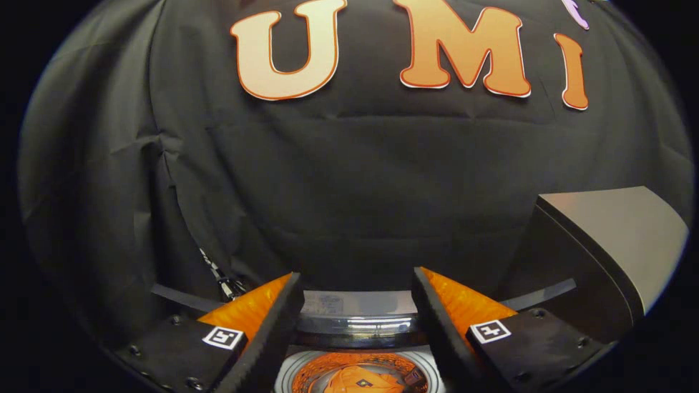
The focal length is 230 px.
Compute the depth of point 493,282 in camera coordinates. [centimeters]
70.7 cm.
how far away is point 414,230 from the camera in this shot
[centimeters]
62.7 cm.
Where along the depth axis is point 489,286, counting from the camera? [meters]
0.718 m.
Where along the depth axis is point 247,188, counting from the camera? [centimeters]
63.2 cm.
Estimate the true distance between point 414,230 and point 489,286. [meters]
0.485 m.
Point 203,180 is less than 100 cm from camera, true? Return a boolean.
True
